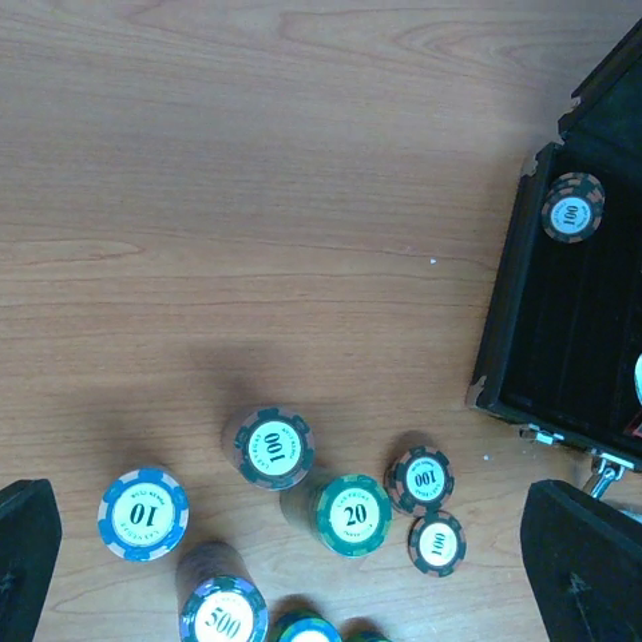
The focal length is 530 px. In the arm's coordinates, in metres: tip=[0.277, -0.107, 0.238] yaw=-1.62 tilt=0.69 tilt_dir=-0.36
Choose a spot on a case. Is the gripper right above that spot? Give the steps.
Case: pixel (573, 320)
Where the gripper would land: (198, 460)
Offset right in the image ≈ 0.262 m
Offset up in the image ≈ 0.096 m
Image right, in the arm's axes = (cos(yaw), sin(yaw)) = (cos(-1.62), sin(-1.62)) = (-0.049, -0.999)
Image up, in the arm's axes = (-sin(yaw), cos(yaw)) = (0.999, -0.049)
Move = offset right * image right + offset up * image up = 0.262 * (-0.049, -0.999) + 0.096 * (0.999, -0.049) = (0.083, -0.266) m
Goal = tip + move = (0.277, -0.107) + (0.083, -0.266) = (0.360, -0.373) m
Distance to move = sqrt(0.083^2 + (-0.266)^2) = 0.279 m
Lined up (within 0.02 m)? 0.279 >= 0.02, so no
